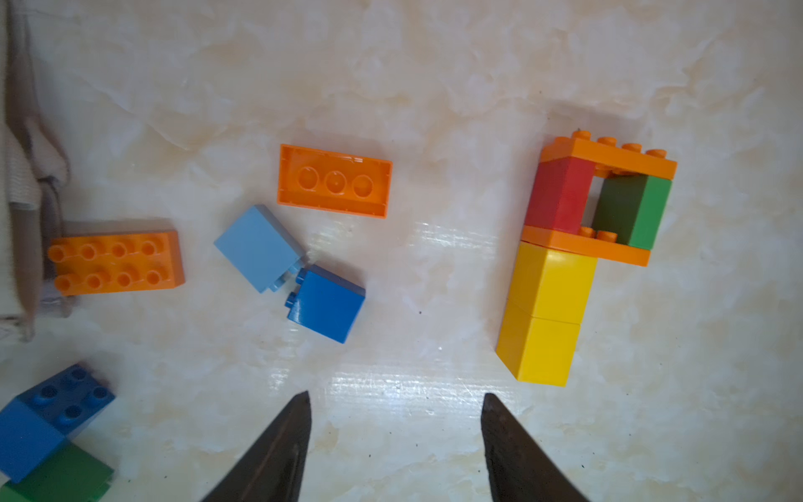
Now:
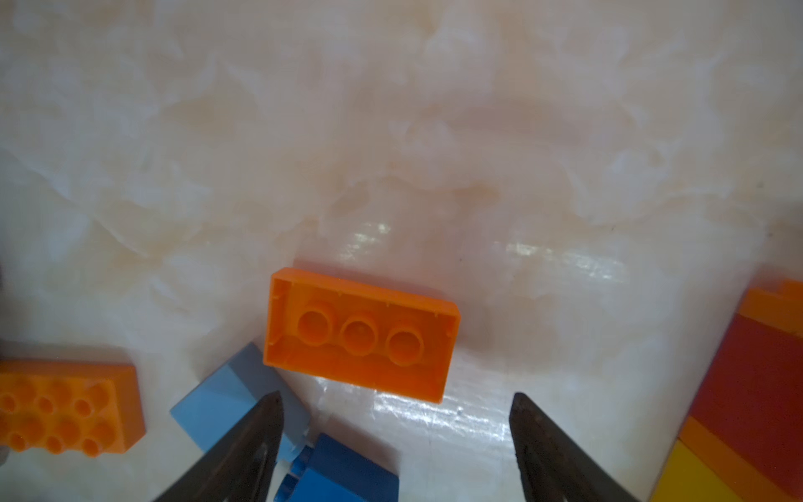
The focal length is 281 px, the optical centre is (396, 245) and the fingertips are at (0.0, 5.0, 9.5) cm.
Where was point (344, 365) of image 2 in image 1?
[327, 200]
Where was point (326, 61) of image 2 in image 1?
[305, 21]
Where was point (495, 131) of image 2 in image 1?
[406, 63]
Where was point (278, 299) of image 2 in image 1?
[285, 160]
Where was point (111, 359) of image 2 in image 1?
[157, 227]
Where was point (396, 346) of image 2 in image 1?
[358, 186]
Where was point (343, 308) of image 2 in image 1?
[325, 165]
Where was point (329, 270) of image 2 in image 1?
[314, 151]
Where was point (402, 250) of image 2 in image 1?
[358, 136]
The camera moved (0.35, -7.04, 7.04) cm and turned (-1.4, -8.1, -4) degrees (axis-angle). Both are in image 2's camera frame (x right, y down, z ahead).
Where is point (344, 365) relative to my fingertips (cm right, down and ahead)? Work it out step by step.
In image 1: (327, 200)
Lens distortion: small
With the camera's turn undone = (327, 200) rotated by (1.4, 8.1, 4) degrees = (371, 191)
Disparity in y = 191 - 365 = -174 px
Pixels from centre = 191 - 245 = -54 px
Depth = (focal length * move down - pixels from centre * move ahead) / disparity = (281 * (-7.04) - (-54) * 7.04) / (-174) = (-1978.24 - (-380.16)) / (-174) = -1598.08 / (-174) = 9.2 cm
Right of the camera ≈ -1.7 cm
Down from the camera ≈ 3.7 cm
From the fingertips = (right, down, depth) - fingertips = (-1.7, 3.7, 9.2) - (0.0, 5.0, 9.5) = (-1.7, -1.3, -0.3) cm
Between the fingers? maybe
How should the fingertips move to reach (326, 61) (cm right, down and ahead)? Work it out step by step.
In image 1: (305, 21)
Lens distortion: small, but non-square pixels can throw off triangulation
Estimated depth ≈ 9.6 cm
Right of the camera ≈ -2.4 cm
Down from the camera ≈ -5.9 cm
From the fingertips = (right, down, depth) - fingertips = (-2.4, -5.9, 9.6) - (0.0, 5.0, 9.5) = (-2.4, -10.9, 0.1) cm
Between the fingers? no
